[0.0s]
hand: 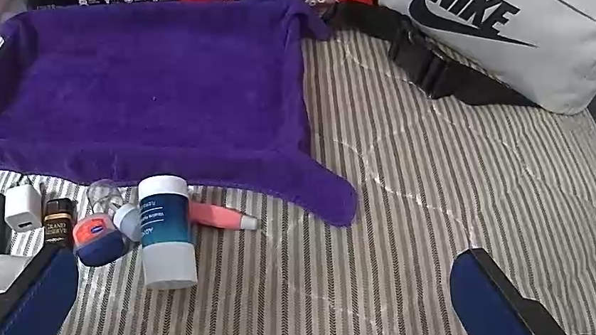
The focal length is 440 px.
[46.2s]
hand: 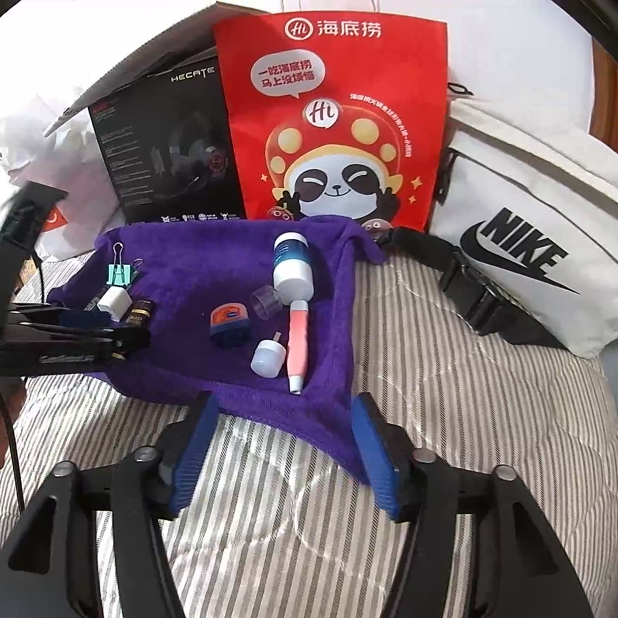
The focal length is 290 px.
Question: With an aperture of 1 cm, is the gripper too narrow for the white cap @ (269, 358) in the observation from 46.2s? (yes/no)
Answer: Yes.

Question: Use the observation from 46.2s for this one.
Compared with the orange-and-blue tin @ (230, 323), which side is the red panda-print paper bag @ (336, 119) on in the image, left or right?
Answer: Right.

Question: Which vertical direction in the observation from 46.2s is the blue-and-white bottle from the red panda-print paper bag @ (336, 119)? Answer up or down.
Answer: Down.

